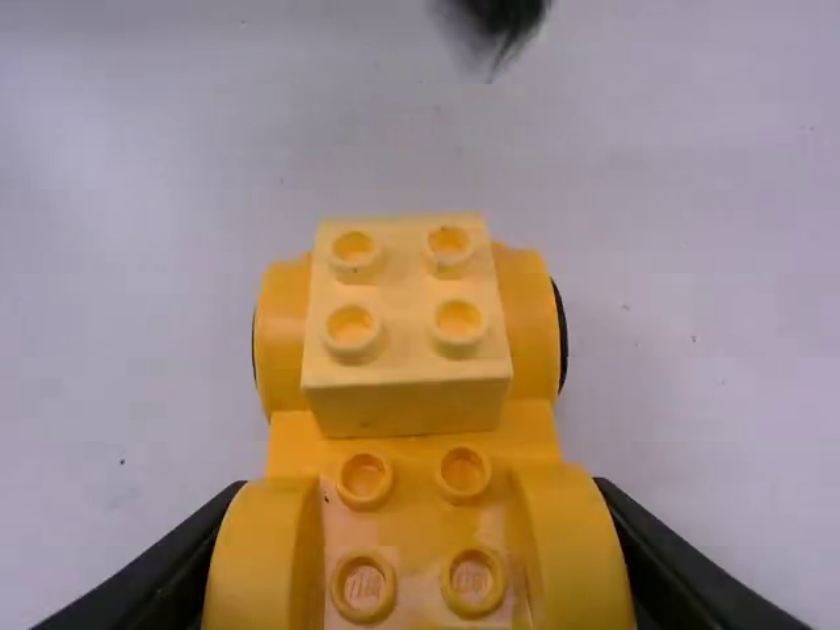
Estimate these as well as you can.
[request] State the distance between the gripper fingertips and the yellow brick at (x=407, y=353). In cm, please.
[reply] 3.4cm
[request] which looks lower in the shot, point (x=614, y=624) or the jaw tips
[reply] point (x=614, y=624)
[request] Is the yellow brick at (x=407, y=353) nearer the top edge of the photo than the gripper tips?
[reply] yes
